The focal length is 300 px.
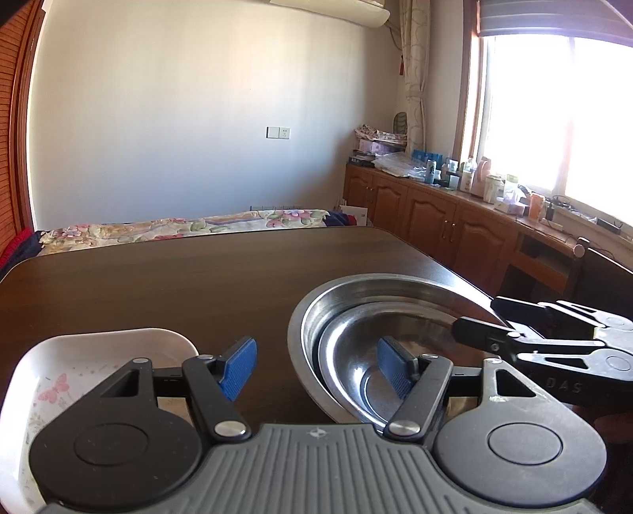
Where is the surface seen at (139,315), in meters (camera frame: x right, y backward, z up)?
(-0.171, -0.242, -0.038)

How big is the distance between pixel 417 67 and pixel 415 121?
0.44m

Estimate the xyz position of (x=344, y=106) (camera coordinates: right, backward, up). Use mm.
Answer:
(191, -1987, 1289)

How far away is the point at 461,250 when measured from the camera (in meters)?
1.33

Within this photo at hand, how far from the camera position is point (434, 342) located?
7.83 inches

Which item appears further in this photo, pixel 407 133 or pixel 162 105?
pixel 407 133

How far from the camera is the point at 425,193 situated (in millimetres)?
1517

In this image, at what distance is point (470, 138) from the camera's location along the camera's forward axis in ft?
5.28

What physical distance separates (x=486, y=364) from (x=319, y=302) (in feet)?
0.37

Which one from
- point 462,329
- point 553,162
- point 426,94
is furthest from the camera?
point 426,94

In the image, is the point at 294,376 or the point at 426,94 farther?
the point at 426,94

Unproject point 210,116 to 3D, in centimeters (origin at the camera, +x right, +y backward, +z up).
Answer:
(-72.3, -165.6, 105.9)

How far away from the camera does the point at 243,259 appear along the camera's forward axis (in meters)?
0.37

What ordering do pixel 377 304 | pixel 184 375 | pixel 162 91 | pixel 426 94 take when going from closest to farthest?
pixel 184 375 → pixel 377 304 → pixel 162 91 → pixel 426 94

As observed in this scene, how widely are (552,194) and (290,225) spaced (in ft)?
4.68

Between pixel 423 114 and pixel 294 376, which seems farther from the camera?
pixel 423 114

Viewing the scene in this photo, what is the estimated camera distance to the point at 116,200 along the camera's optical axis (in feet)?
5.31

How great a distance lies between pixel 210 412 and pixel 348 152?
7.727 feet

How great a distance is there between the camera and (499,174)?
1354mm

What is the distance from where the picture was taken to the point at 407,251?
1.524 feet

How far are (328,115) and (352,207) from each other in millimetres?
731

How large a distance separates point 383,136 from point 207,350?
2067mm

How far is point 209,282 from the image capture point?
1.025 feet
